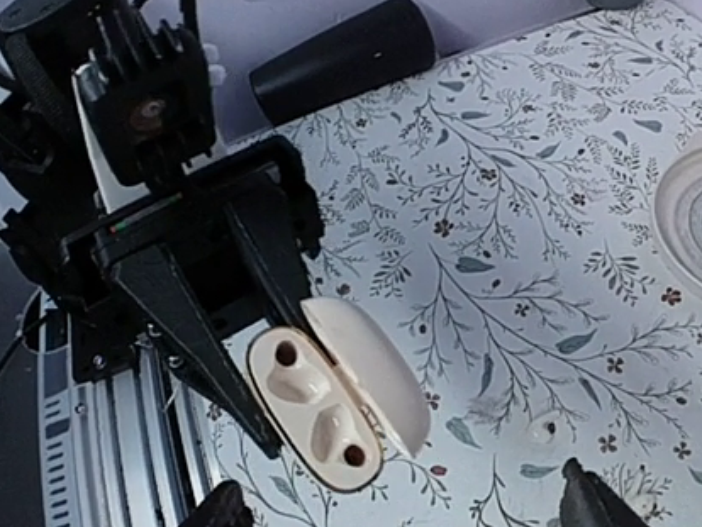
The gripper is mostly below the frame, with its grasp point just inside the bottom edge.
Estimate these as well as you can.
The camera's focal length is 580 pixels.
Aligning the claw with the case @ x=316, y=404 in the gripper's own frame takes 2.4 cm left and 2.7 cm down.
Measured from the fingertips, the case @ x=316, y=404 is 6.4 cm away.
